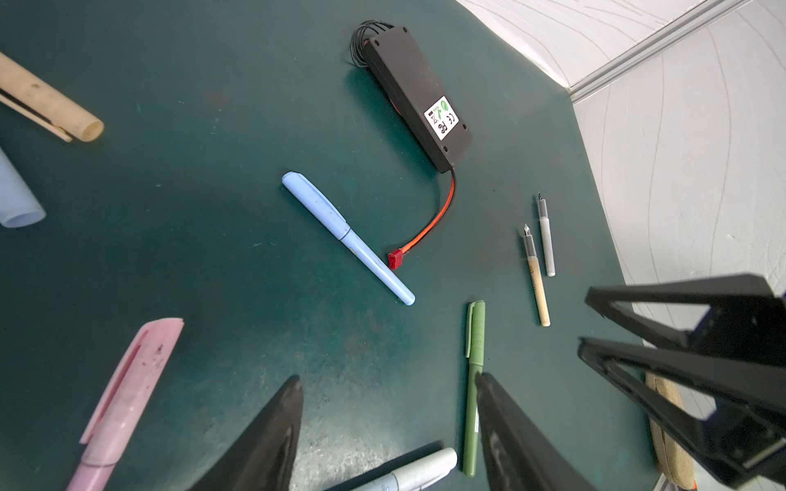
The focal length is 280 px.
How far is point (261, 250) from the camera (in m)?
0.183
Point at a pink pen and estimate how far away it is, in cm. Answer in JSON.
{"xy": [137, 372], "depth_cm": 12.8}
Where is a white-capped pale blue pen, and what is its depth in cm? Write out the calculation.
Pixel: (299, 185)
Edges: (286, 173), (414, 300)
Size in the image = √((414 − 286)² + (300 − 173)²) = 180 px
Real size ≈ 13.7 cm
Distance = focal length × real size ÷ size in the image = 280 × 13.7 ÷ 180 = 21.3 cm
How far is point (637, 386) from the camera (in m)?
0.152
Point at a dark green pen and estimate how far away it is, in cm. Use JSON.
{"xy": [476, 312], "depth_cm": 27.4}
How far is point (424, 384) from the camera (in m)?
0.230
